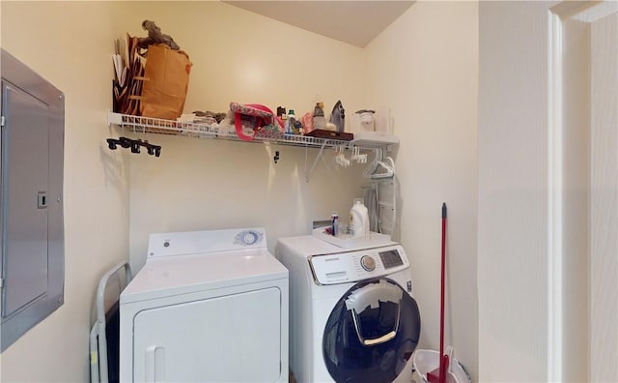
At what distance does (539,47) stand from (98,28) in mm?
1567

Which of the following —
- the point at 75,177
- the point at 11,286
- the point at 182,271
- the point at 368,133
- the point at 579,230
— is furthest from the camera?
the point at 368,133

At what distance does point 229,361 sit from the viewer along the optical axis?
1.11m

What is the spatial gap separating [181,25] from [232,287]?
1.81 meters

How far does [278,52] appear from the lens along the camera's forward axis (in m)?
1.99

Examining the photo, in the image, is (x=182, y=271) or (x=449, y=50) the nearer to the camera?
(x=182, y=271)

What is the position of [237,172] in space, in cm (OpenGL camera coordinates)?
(-55, 15, -183)

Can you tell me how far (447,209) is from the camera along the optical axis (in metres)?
1.53

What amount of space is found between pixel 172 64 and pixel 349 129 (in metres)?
1.45

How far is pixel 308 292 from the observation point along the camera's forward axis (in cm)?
126

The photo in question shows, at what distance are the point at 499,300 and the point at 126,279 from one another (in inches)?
72.9

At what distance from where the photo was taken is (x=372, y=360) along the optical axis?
1.32 meters

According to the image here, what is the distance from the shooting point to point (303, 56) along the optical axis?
2.09 meters

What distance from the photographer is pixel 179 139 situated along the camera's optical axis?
1673mm

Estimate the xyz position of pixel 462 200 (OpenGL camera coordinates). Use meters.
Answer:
(0.93, -0.06, -1.45)

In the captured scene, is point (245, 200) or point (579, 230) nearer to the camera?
point (579, 230)

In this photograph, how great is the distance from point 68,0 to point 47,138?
51 centimetres

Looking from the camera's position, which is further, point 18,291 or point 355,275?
point 355,275

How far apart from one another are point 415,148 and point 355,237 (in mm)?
808

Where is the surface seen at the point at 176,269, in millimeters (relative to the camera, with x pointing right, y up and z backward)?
(-726, -425, -1302)

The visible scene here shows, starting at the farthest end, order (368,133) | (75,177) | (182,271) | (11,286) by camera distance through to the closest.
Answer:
(368,133), (182,271), (75,177), (11,286)

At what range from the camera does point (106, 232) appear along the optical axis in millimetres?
1174

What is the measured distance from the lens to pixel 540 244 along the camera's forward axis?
373mm
